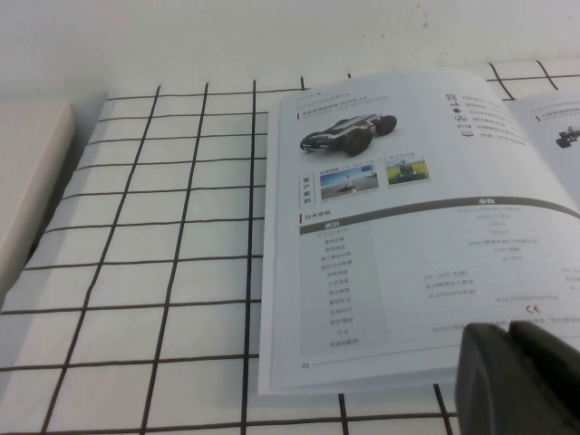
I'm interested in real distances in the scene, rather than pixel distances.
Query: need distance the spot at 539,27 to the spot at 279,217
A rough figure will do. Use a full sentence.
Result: Taking depth into account, the spot at 539,27 and the spot at 279,217 are 0.36 meters apart.
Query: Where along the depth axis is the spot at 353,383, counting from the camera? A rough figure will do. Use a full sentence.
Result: Looking through the camera, the spot at 353,383 is about 0.29 meters away.
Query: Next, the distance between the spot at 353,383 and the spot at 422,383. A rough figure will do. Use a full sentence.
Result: In the real scene, the spot at 353,383 and the spot at 422,383 are separated by 0.04 meters, point to point.
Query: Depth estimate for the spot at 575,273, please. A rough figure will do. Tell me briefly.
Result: The spot at 575,273 sits 0.29 meters from the camera.
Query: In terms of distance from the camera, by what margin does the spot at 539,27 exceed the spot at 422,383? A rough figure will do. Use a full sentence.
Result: The depth of the spot at 539,27 exceeds that of the spot at 422,383 by 0.27 meters.
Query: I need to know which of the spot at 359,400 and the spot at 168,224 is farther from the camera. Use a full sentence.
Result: Checking the spot at 359,400 against the spot at 168,224, the farther from the camera turns out to be the spot at 168,224.
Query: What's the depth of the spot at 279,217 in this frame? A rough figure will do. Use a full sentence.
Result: From the lens, the spot at 279,217 is about 0.38 meters away.
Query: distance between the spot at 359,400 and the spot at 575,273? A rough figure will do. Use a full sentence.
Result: The distance from the spot at 359,400 to the spot at 575,273 is 0.13 meters.
